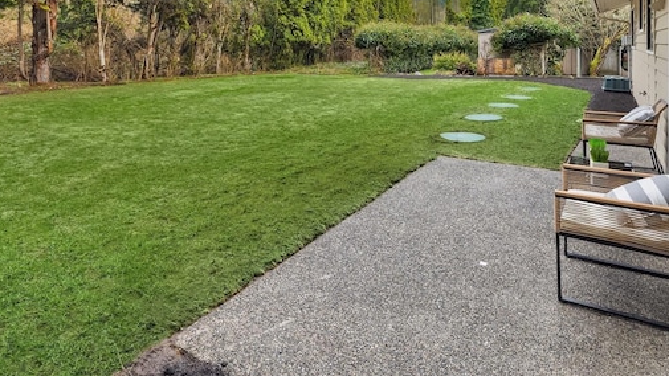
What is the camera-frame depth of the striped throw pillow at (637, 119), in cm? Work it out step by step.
Opposite edges: (618, 131), (655, 109)
Physical size across the line of sight ~ 40.5 cm
Apparent size = sqrt((655 - 618)**2 + (131 - 109)**2) = 43 px
Focal length ~ 460 px
Distance from the camera = focal length * physical size / apparent size = 460 * 40.5 / 43 = 433.3 cm
